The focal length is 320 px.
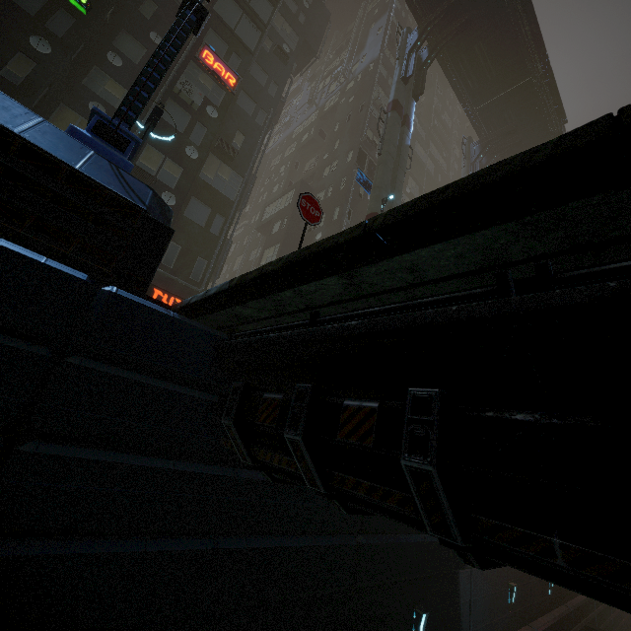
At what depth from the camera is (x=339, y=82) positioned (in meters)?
33.9

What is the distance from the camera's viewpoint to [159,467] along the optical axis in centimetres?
407

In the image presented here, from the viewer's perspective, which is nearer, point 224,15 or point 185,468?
point 185,468

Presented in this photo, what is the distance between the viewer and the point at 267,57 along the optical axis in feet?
73.2

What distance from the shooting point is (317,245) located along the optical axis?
8.20ft

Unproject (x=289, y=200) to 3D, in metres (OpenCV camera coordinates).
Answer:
(-2.27, -9.99, 27.45)

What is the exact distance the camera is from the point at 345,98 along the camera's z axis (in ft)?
104

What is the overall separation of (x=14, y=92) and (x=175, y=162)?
564 centimetres

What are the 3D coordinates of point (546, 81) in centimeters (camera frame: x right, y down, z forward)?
(1731, -1753, 2362)

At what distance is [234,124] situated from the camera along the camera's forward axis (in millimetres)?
19562

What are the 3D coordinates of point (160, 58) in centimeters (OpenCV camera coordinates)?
(-286, -473, 582)

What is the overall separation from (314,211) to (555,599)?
21401 mm

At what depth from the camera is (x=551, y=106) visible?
81.4 ft

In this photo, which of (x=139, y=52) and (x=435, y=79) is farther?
(x=435, y=79)

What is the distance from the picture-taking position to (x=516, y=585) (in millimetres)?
11445

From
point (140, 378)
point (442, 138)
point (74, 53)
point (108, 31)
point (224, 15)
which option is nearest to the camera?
point (140, 378)

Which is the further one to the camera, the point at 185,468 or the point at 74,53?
the point at 74,53

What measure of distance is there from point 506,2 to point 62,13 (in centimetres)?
2439

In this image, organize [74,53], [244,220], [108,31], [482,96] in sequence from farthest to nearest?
[244,220], [482,96], [108,31], [74,53]

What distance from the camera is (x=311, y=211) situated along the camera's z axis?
456 cm

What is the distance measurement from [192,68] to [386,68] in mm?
22805

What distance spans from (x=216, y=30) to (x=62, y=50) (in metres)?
8.85

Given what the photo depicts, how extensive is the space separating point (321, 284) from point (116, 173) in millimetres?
4238
